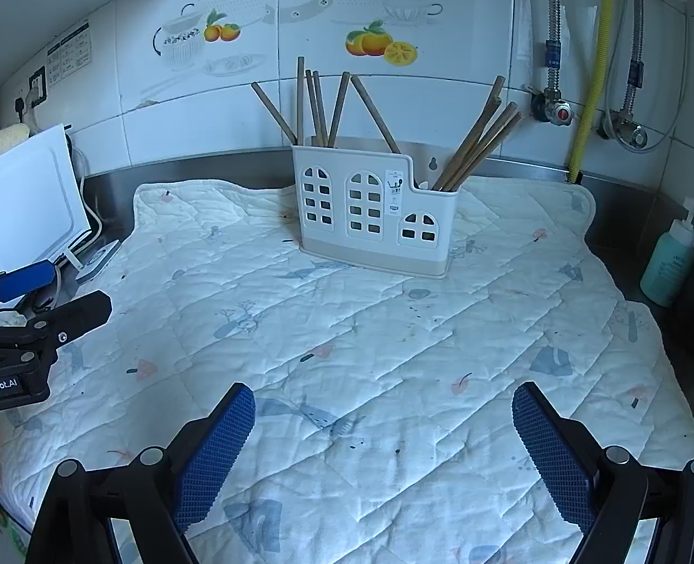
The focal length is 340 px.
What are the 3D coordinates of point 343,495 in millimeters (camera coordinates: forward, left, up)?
(191, 5, -140)

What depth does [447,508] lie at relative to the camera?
17.6cm

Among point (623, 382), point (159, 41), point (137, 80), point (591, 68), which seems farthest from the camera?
point (137, 80)

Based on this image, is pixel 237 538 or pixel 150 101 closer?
pixel 237 538

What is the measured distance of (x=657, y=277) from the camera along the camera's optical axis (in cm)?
32.3

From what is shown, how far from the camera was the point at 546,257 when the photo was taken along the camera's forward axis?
414mm

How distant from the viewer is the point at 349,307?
34.8cm

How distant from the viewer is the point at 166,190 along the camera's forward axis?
51.8 centimetres

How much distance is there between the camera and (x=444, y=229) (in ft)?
1.160

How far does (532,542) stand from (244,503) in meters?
0.192

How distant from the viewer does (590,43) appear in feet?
0.992

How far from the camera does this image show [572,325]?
0.985 feet

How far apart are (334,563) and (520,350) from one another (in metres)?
0.241

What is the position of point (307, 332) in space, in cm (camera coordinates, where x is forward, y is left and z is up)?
(31.9, 3.8, -4.8)

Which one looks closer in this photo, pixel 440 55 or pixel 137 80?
pixel 440 55

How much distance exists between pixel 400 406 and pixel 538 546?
151 mm

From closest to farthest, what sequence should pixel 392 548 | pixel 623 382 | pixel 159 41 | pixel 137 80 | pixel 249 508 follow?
pixel 392 548 → pixel 249 508 → pixel 623 382 → pixel 159 41 → pixel 137 80

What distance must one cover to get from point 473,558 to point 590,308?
0.305 meters

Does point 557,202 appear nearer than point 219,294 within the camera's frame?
No

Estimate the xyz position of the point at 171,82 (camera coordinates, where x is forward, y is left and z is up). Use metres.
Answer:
(0.441, 0.303, 0.332)

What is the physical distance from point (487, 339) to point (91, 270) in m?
0.547

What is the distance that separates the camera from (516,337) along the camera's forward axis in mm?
297

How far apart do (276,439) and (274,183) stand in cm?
38.4
